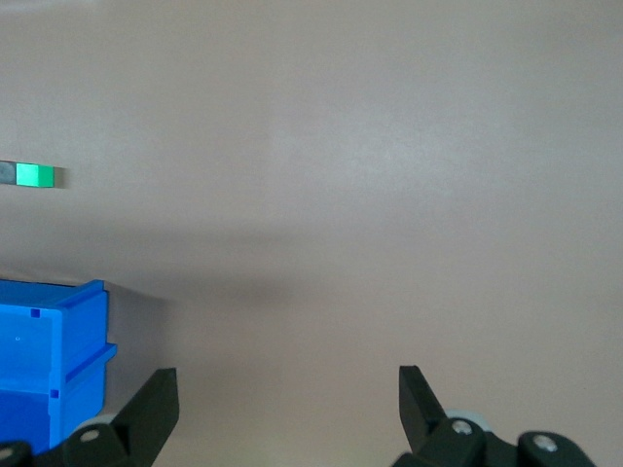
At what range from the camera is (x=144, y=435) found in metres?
0.120

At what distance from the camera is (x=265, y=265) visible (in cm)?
65.0

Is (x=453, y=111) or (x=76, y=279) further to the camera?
(x=76, y=279)

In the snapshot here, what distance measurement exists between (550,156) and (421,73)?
250 mm

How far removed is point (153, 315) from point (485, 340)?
1.928 ft

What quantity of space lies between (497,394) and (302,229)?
1.501 ft

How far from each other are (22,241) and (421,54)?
2.468 feet

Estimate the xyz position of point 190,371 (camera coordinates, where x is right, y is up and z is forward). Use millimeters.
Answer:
(-225, -247, 681)

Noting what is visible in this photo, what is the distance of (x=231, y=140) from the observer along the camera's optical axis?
0.624 meters

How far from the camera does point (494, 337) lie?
2.145ft

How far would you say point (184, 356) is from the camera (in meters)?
0.678

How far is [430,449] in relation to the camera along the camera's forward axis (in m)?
0.096

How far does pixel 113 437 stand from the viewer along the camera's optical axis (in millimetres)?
103

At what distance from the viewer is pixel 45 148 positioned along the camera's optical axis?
636mm

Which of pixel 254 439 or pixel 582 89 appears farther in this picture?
pixel 254 439

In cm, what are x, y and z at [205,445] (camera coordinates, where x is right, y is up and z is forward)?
(-20.2, -39.4, 69.9)

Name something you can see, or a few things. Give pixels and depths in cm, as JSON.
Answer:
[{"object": "green cube", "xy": [39, 176], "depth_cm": 61.3}]
